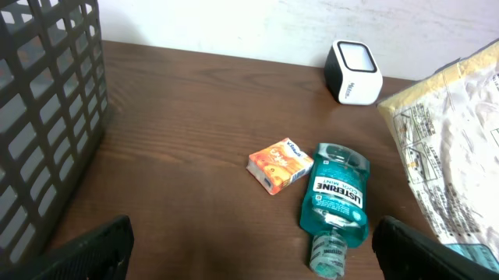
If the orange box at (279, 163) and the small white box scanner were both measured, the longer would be the small white box scanner.
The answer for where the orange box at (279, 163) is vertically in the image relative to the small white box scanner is down.
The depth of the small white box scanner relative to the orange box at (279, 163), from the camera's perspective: farther.
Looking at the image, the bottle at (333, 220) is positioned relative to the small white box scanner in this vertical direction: down.
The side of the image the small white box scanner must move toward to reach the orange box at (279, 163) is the left.
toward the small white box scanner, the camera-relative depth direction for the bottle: farther
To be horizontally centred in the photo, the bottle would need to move left.
